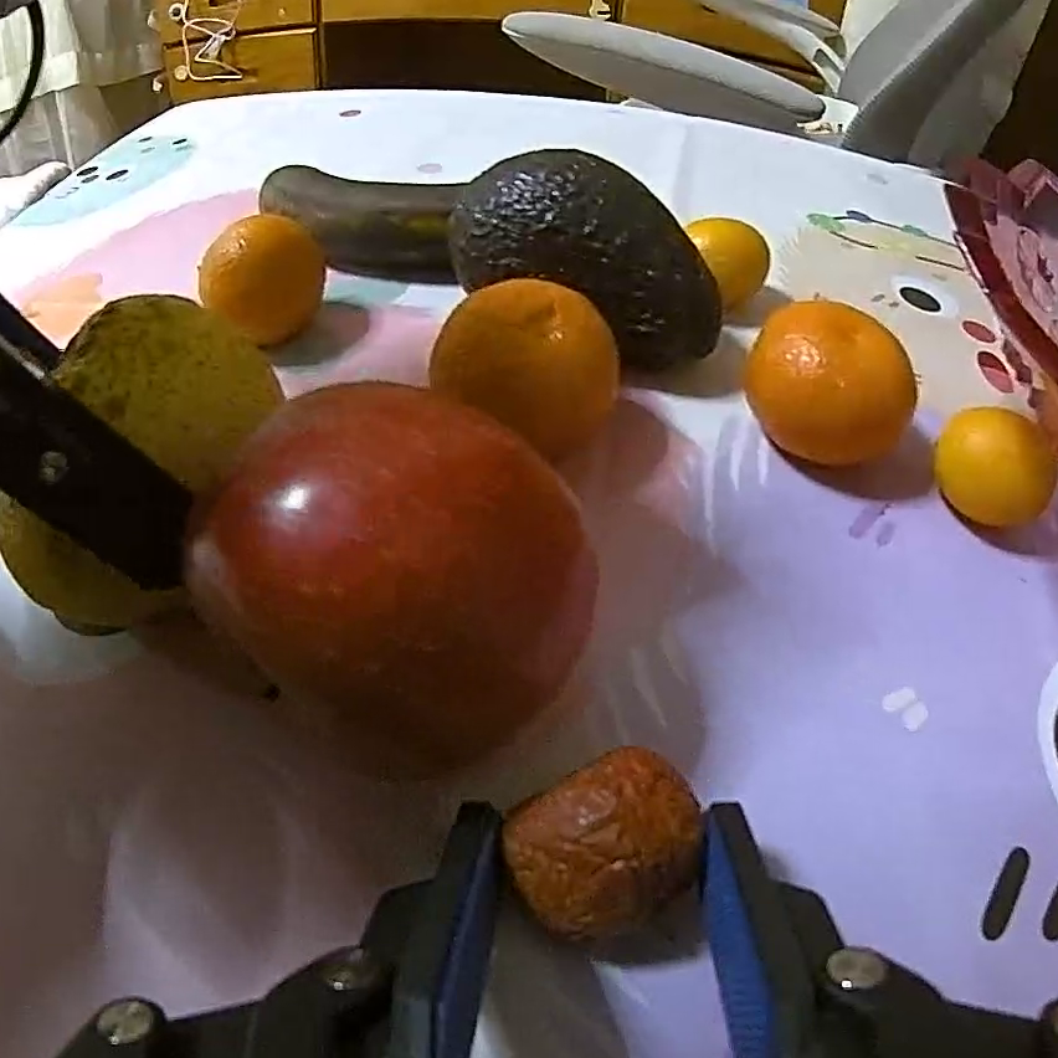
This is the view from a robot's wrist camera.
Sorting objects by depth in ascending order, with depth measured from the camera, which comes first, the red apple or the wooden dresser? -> The red apple.
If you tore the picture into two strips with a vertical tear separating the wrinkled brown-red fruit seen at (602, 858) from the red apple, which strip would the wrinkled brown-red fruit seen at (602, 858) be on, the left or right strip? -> Right.
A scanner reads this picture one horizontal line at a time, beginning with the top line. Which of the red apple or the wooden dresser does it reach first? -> The wooden dresser.
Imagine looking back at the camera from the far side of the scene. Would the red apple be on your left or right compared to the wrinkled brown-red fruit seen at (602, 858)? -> Right.
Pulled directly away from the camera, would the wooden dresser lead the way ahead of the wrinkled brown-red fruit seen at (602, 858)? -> Yes.
